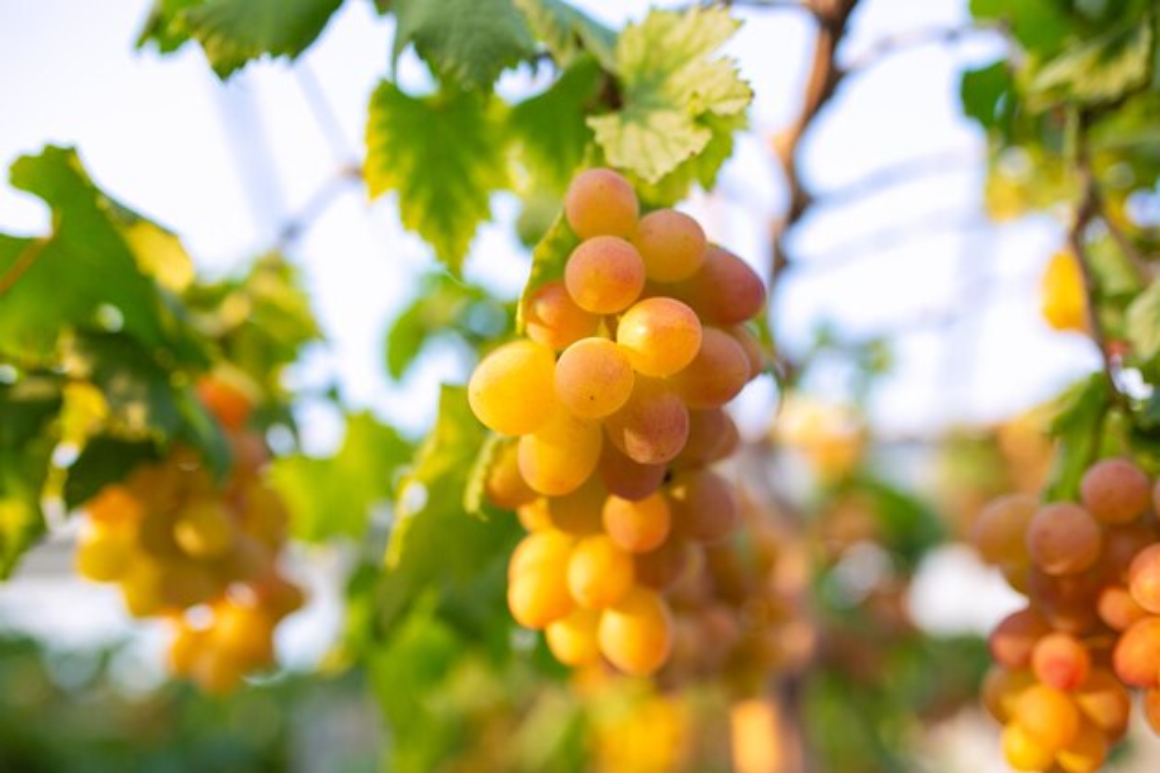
est. length of the grape bunch at (619,425) - 12 cm.
the grape bunch at (619,425) aperture needed - 7 cm.
the yellow grape at (723,290) width across - 2 cm.
the green grape leaf at (441,516) depth estimate - 49 cm.
